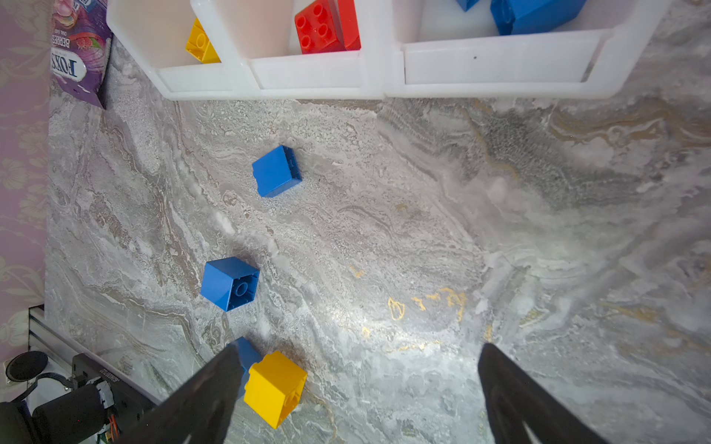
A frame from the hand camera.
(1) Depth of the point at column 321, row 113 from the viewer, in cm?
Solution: 22.2 cm
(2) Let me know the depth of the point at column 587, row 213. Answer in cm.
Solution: 14.9 cm
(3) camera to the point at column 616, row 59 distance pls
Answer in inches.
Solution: 4.4 in
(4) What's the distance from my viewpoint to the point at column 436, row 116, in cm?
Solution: 18.3 cm
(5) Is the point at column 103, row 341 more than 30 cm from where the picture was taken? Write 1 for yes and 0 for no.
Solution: 1
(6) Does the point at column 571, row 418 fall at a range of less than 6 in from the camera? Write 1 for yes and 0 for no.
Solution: 1
